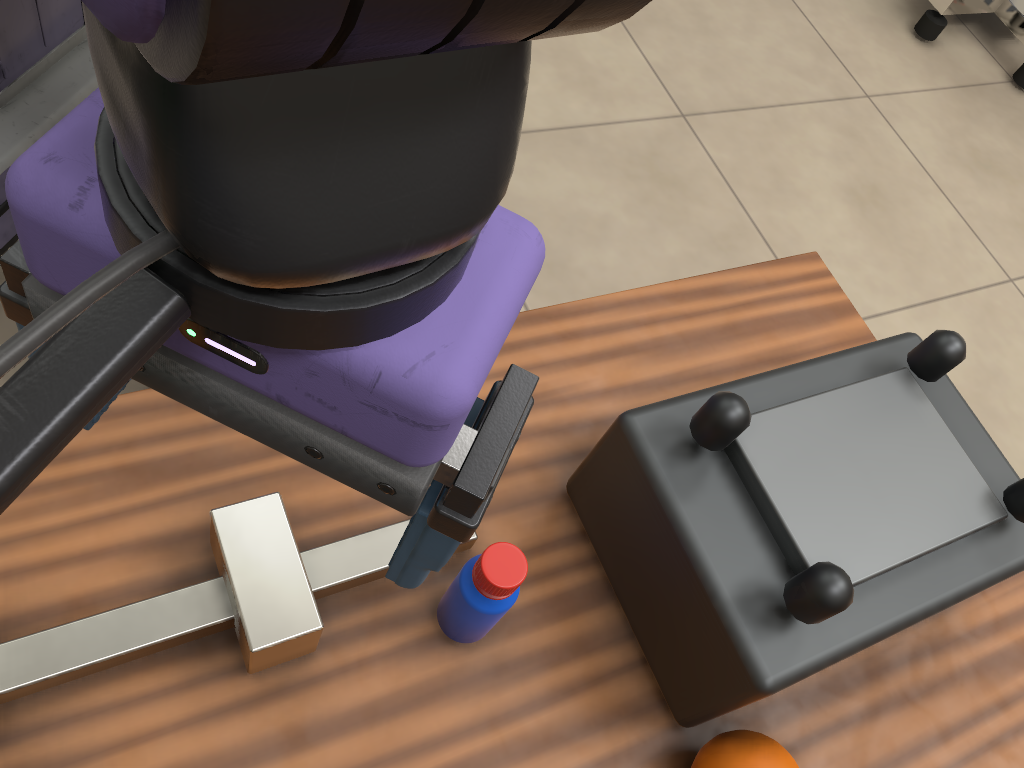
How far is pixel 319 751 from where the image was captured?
43.1cm

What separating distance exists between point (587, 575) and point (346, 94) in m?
0.433

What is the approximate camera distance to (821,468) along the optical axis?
0.465 meters

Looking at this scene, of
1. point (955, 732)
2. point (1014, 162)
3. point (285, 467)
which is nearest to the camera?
point (285, 467)

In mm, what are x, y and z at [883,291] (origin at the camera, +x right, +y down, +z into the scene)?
(794, -198, 1847)

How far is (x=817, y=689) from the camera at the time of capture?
0.525m

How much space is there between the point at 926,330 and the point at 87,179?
1.919 meters

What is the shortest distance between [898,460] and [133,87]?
1.516 feet

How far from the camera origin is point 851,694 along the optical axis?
529 mm

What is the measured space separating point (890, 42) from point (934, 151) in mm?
422

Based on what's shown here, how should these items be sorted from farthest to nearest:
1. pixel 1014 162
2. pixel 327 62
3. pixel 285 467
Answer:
1. pixel 1014 162
2. pixel 285 467
3. pixel 327 62

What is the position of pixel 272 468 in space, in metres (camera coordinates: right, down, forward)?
(-0.139, 0.049, 0.500)

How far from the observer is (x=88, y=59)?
1301 millimetres

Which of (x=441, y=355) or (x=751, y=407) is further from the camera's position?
(x=751, y=407)

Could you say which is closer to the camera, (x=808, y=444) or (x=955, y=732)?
(x=808, y=444)

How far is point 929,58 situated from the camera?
94.97 inches

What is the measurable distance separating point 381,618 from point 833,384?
298 mm

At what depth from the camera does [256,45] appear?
88 millimetres

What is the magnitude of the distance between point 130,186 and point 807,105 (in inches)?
87.91

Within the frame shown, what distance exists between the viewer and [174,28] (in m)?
0.091

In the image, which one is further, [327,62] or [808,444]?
[808,444]

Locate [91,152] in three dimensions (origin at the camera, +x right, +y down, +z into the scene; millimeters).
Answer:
(-77, -43, 159)

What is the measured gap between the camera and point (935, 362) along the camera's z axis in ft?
1.672
